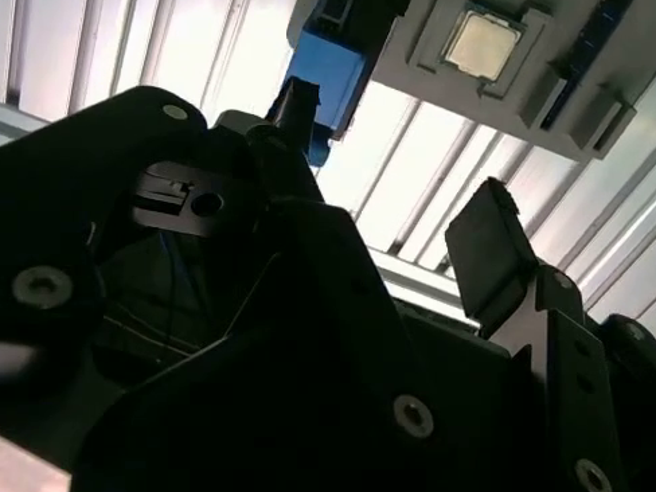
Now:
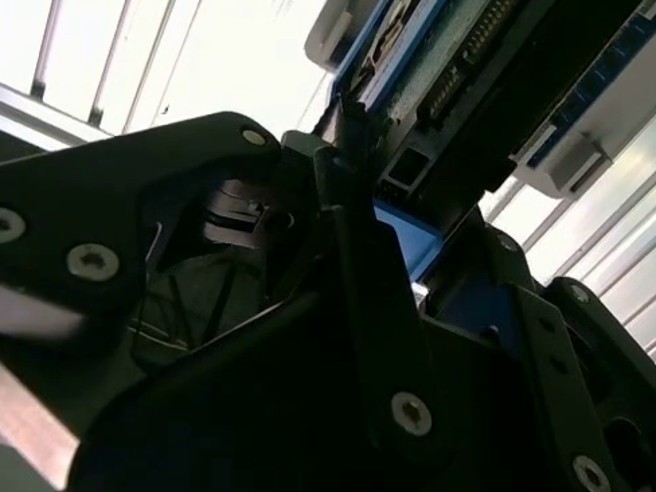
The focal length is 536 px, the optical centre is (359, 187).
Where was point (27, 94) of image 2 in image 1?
[2, 103]
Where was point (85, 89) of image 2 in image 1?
[58, 94]
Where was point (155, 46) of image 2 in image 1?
[123, 43]
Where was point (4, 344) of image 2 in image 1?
on the gripper
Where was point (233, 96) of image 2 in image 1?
[207, 88]
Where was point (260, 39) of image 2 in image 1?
[228, 26]
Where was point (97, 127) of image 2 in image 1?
hidden
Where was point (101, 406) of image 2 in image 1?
on the gripper
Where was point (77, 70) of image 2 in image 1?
[49, 75]
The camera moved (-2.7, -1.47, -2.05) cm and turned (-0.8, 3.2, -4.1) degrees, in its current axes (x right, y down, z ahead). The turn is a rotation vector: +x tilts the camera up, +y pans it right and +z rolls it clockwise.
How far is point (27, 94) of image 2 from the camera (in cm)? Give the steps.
Same point in image 1: (2, 103)
Lens distortion: small
Corrected for the turn = (2, 103) rotated by (0.8, -3.2, 4.1) degrees = (-36, 64)
Parallax in x = -36 - 27 = -63 px
Pixels from centre = -36 - 359 = -395 px
Depth = (focal length · move right - pixels from centre · move ahead) / parallax = (536 · (-2.7) - (-395) · (-2.05)) / (-63) = (-1447.2 - 809.75) / (-63) = -2256.95 / (-63) = 35.8 cm
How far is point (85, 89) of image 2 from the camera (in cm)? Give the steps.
Same point in image 1: (58, 94)
Lens distortion: small
Corrected for the turn = (58, 94) rotated by (0.8, -3.2, 4.1) degrees = (24, 60)
Parallax in x = 24 - 85 = -61 px
Pixels from centre = 24 - 359 = -335 px
Depth = (focal length · move right - pixels from centre · move ahead) / parallax = (536 · (-2.7) - (-335) · (-2.05)) / (-61) = (-1447.2 - 686.75) / (-61) = -2133.95 / (-61) = 35.0 cm
